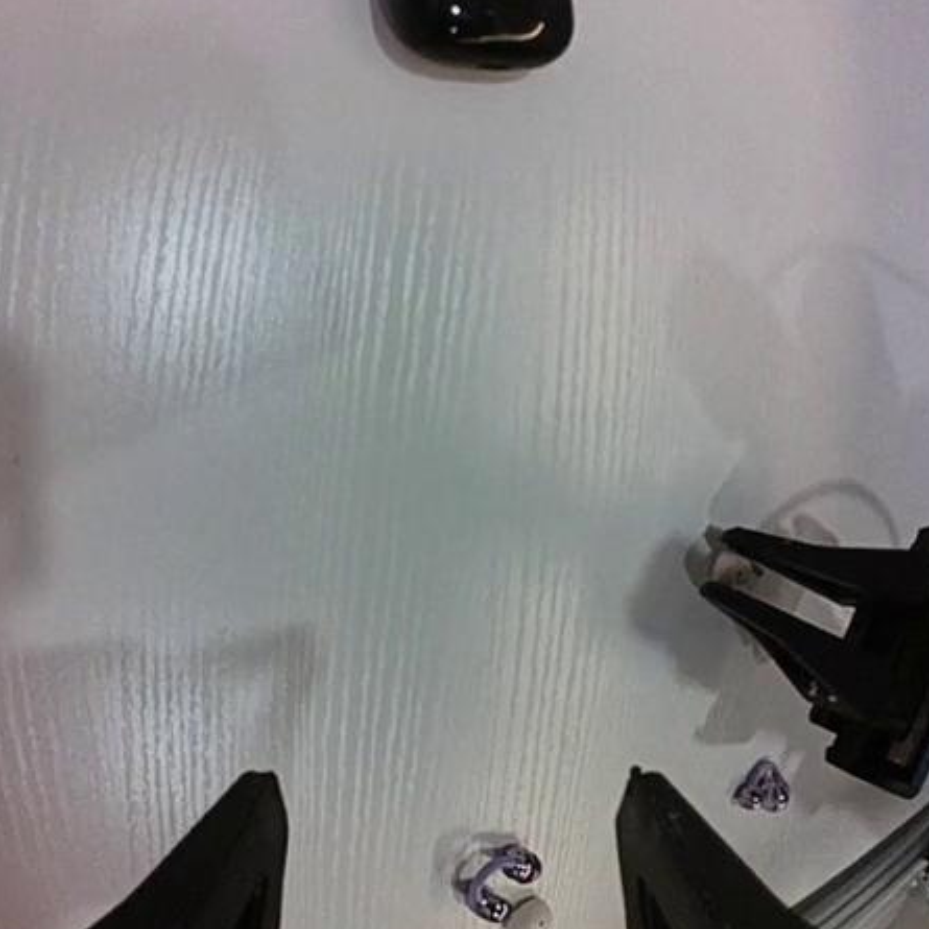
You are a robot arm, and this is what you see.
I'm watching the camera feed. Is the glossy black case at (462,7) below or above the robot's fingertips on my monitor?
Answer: above
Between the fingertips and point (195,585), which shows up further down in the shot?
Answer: the fingertips
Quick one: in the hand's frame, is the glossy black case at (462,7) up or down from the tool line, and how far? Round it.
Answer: up by 12 centimeters
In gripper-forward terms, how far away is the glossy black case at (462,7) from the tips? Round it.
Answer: 13 centimeters
